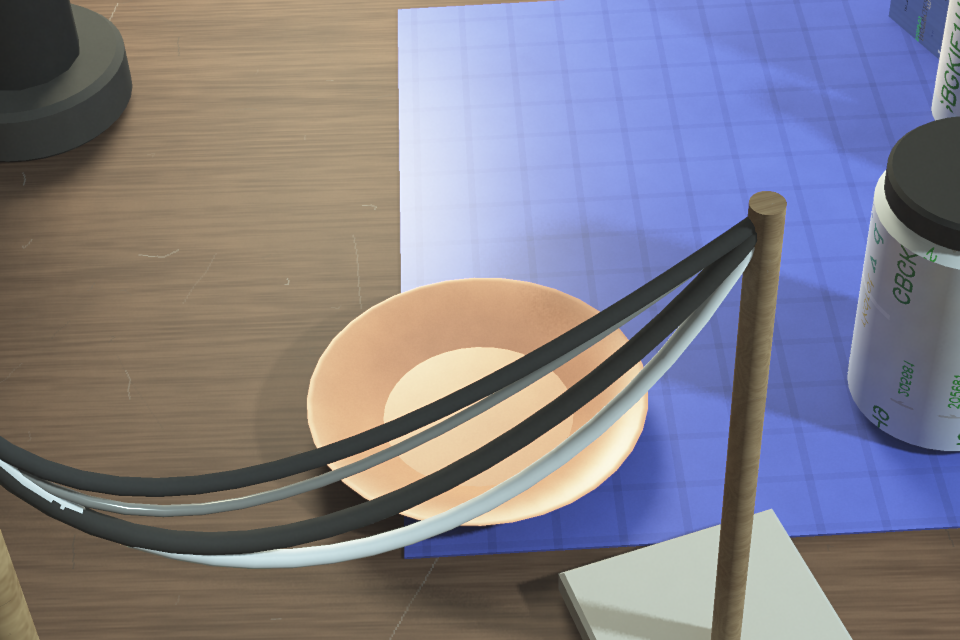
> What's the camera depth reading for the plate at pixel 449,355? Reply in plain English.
Depth: 0.888 m.
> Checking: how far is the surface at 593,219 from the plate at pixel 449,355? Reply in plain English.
roughly 0.131 m
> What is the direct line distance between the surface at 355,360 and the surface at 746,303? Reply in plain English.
~0.313 m
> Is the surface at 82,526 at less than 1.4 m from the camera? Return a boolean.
true
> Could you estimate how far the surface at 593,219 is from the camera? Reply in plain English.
0.965 m.
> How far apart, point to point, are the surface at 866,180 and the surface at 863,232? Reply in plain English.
Close to 0.044 m.
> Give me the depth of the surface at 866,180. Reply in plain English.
Roughly 0.980 m from the viewpoint.
